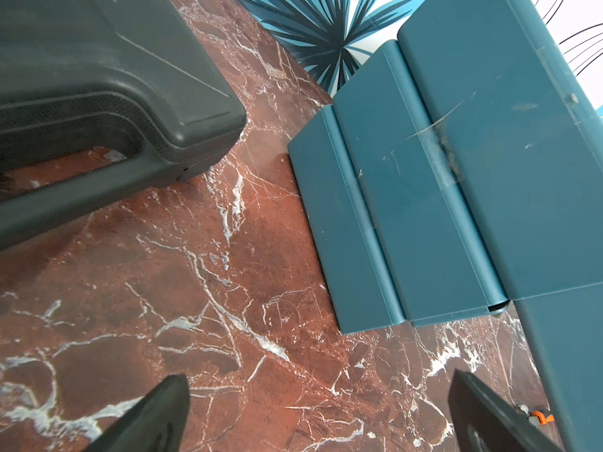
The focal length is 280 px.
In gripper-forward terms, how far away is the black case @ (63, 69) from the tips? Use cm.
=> about 8.9 centimetres
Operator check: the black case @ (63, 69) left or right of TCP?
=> left
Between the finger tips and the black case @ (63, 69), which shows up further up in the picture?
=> the black case @ (63, 69)
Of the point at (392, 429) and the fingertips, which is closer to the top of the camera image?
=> the fingertips
